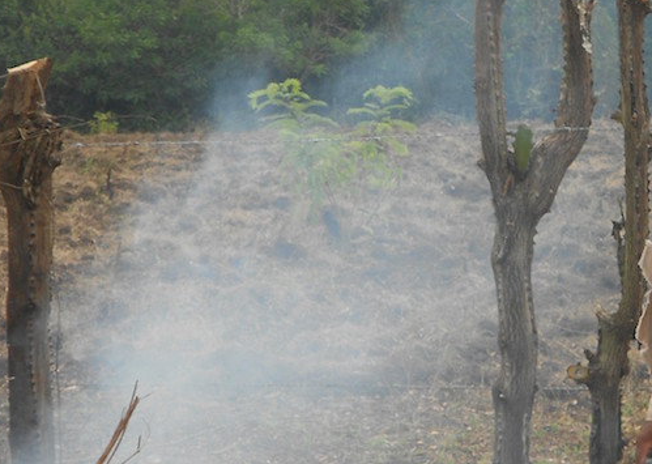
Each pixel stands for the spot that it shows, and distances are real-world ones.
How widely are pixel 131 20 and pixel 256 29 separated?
1.45m

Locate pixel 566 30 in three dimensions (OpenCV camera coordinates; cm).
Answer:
(73, -61, 325)

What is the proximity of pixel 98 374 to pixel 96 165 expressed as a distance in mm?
3001

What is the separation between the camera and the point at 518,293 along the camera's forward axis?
3.31m

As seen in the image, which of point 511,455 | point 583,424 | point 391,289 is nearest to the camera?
point 511,455

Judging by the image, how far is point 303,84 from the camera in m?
12.3

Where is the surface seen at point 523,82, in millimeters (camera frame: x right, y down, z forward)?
(2255, -1701, 12168)

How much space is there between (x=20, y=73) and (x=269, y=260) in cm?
486

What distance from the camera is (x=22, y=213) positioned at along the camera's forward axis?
3519mm

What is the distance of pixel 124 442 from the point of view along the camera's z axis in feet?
17.7

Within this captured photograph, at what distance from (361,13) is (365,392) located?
7.09 m

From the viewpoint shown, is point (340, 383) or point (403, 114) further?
point (403, 114)

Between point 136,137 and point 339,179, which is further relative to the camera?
point 136,137

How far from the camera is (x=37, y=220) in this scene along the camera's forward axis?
3.54 m

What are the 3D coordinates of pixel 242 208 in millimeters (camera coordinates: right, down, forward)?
(-672, -188, 8717)

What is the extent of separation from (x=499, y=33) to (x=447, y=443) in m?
2.76

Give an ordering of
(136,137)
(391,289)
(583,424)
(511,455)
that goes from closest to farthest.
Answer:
(511,455), (583,424), (391,289), (136,137)

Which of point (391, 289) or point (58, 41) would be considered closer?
point (391, 289)

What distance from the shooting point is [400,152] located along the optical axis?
8.12 meters

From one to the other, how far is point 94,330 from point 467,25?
22.4 ft

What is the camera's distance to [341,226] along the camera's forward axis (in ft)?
27.8

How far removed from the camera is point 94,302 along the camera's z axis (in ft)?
24.9

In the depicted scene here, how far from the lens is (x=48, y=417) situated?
369cm
